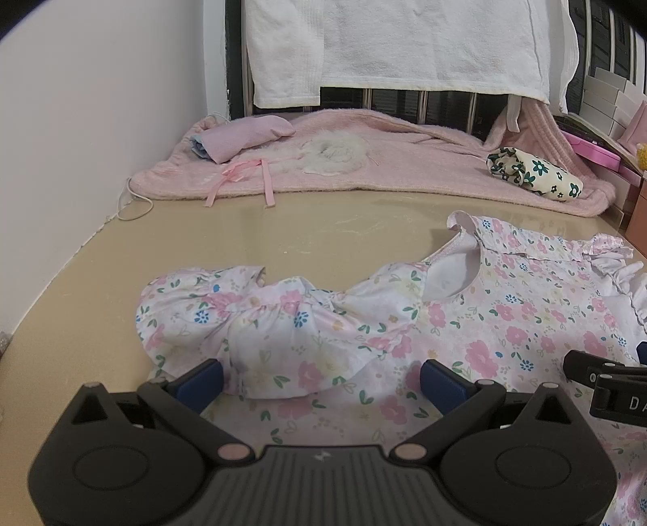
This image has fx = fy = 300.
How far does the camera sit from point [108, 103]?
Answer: Roughly 261 millimetres.
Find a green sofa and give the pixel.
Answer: Green sofa not found.
